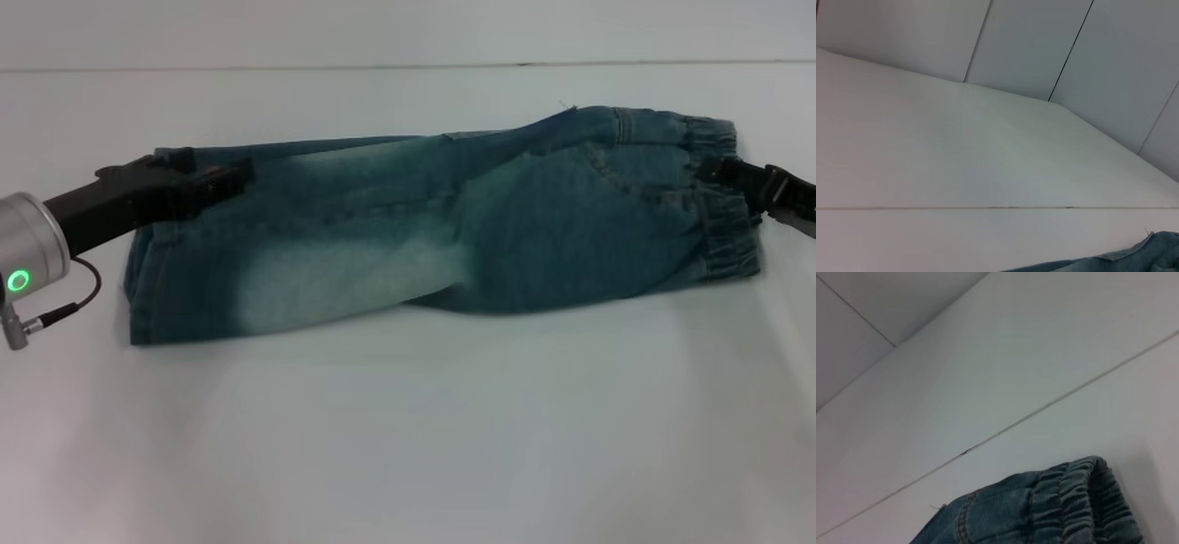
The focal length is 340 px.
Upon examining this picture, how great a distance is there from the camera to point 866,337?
926 mm

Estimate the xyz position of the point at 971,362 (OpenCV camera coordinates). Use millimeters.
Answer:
(-47, -76, 559)

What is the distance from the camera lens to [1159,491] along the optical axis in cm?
22.2

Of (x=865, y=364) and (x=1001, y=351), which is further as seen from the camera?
(x=865, y=364)

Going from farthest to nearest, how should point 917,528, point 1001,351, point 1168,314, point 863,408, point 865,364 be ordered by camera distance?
point 865,364, point 863,408, point 1001,351, point 917,528, point 1168,314

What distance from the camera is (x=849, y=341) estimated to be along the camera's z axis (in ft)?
3.069

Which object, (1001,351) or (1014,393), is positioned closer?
(1014,393)

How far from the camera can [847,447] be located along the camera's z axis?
700 mm

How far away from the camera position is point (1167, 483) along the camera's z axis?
222 mm

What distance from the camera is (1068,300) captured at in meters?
0.474

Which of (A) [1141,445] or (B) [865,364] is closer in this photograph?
(A) [1141,445]

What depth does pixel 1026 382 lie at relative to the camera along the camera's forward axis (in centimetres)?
41.1

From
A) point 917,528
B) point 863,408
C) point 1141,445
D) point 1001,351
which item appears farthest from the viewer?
point 863,408

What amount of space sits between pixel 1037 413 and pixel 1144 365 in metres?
0.113

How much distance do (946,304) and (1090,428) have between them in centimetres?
66.3

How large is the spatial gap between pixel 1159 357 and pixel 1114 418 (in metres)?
0.066

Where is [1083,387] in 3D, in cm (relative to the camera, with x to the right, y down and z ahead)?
(8.1, -2.1, 33.6)

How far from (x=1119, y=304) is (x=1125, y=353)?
8.9 cm

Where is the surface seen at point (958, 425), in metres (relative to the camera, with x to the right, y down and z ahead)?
(-0.055, 0.022, 0.453)

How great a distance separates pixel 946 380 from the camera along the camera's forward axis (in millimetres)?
581

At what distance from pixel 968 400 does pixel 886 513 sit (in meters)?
0.181

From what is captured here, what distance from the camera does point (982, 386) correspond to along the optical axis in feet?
1.575

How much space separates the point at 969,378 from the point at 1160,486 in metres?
0.349
